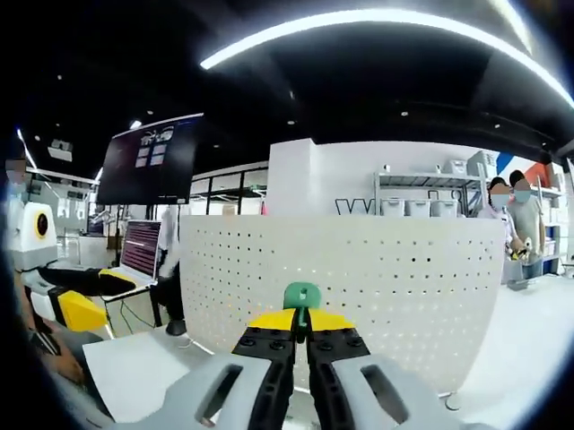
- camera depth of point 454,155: 212.6 cm
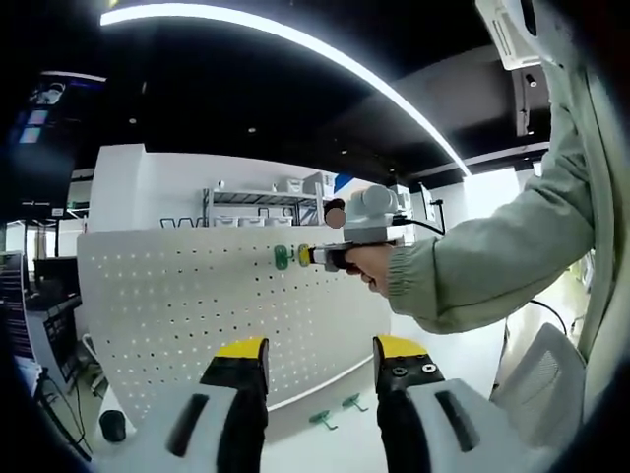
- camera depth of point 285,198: 293.6 cm
